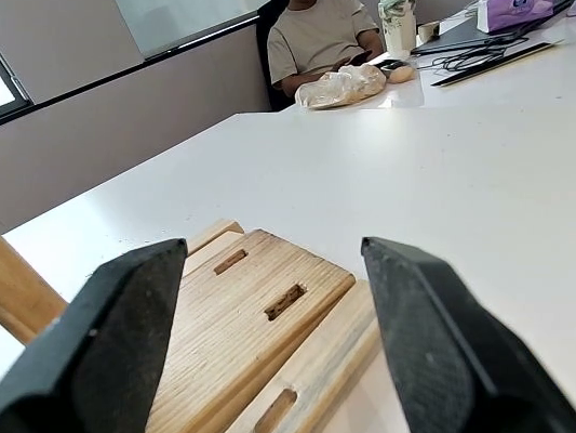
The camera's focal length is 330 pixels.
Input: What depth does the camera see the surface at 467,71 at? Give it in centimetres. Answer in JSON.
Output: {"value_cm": 57.0}
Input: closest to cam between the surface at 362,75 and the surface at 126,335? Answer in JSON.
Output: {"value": "surface at 126,335"}
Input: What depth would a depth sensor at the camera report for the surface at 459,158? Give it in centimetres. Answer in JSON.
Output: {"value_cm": 35.5}
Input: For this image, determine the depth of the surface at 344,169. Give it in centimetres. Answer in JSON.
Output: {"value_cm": 42.4}
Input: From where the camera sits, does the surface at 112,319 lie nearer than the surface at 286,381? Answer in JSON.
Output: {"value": true}
